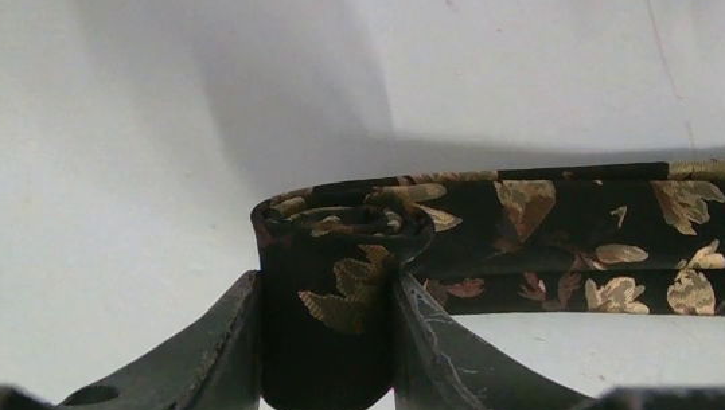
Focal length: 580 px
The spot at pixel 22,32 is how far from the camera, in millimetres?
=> 179 millimetres
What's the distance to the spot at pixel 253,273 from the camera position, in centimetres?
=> 13.7 centimetres
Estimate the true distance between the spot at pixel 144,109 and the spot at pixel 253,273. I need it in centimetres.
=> 8.3 centimetres
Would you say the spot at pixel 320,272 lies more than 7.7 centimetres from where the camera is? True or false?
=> true
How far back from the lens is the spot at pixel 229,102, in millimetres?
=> 191 millimetres
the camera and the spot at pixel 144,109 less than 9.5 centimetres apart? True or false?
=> false
